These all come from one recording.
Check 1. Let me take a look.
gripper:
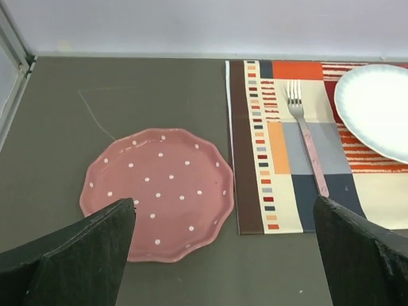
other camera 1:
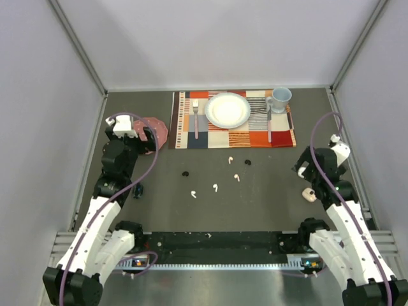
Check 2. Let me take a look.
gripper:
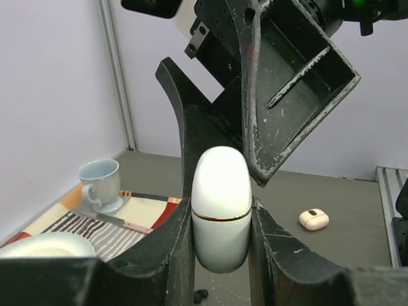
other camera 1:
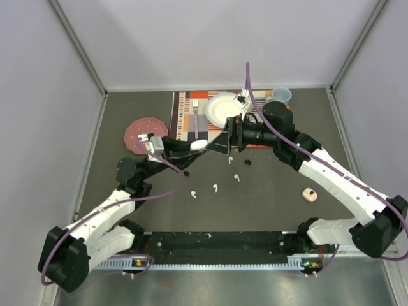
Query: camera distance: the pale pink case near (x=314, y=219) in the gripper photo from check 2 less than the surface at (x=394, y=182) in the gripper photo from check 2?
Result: yes
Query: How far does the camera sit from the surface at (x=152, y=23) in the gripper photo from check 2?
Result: Depth: 82.5cm.
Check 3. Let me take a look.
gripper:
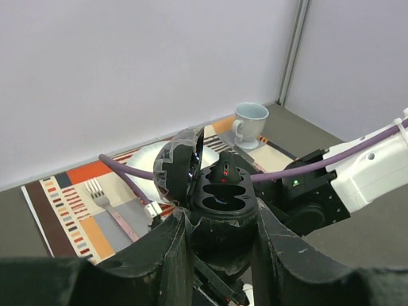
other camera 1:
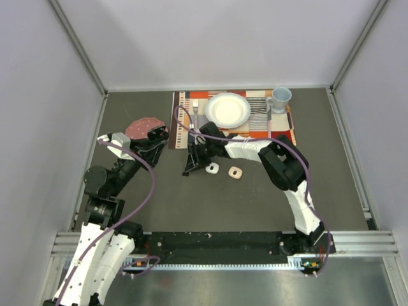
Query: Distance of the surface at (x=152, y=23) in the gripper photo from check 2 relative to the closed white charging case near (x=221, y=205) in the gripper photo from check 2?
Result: Somewhere around 80.4cm.
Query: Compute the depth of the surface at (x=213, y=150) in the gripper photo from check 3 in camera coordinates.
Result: 70.7cm.
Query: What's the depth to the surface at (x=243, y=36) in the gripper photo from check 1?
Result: The camera is 59.1cm from the surface at (x=243, y=36) in the gripper photo from check 1.
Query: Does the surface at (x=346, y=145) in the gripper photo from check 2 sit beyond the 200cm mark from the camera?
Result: no
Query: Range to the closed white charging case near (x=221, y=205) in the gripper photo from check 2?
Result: The camera is 11.8cm from the closed white charging case near (x=221, y=205) in the gripper photo from check 2.
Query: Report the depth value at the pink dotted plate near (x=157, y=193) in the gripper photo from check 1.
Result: Depth: 41.6cm.
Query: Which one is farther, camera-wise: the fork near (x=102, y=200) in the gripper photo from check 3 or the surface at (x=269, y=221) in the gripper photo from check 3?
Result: Farther: the fork near (x=102, y=200) in the gripper photo from check 3
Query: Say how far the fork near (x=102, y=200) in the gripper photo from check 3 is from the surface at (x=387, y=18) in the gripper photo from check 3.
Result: Somewhere around 78.3cm.
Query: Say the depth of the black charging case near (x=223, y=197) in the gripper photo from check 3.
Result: The black charging case near (x=223, y=197) in the gripper photo from check 3 sits about 11.7cm away.
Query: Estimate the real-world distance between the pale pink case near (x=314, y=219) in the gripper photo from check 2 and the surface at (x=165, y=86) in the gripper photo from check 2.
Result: Approximately 43.9cm.
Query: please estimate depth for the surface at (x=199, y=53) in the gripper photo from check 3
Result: I'd say 78.5cm.
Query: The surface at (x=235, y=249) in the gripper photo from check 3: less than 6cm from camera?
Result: no
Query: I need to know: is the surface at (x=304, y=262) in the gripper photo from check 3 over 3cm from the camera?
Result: yes
